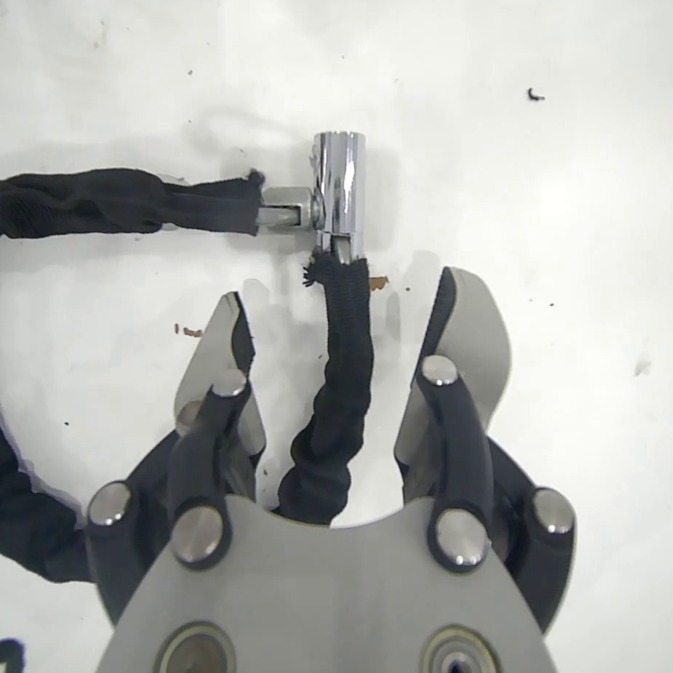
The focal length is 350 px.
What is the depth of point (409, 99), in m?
0.126
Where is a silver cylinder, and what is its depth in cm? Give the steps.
Location: (337, 152)
Opposite edges: (336, 254), (339, 132)
Apparent size = √((339 − 336)² + (254 − 132)²) = 122 px
Real size ≈ 4.0 cm
Depth = focal length × real size ÷ apparent size = 350 × 4.0 ÷ 122 = 11.5 cm
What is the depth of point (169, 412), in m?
0.158
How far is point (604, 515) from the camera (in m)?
0.178
